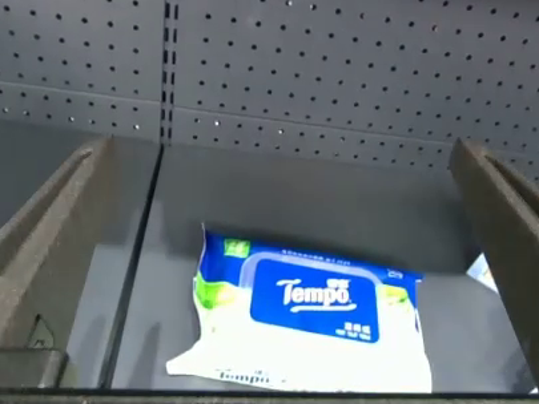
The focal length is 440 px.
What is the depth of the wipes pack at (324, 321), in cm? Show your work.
Physical size ≈ 17.6 cm
Opposite edges: (194, 303), (421, 336)
Apparent size = √((421 - 194)² + (336 - 303)²) = 229 px
Distance = focal length · physical size / apparent size = 440 · 17.6 / 229 = 33.8 cm
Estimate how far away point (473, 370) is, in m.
0.361
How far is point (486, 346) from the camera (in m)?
0.381
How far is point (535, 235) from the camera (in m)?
0.085
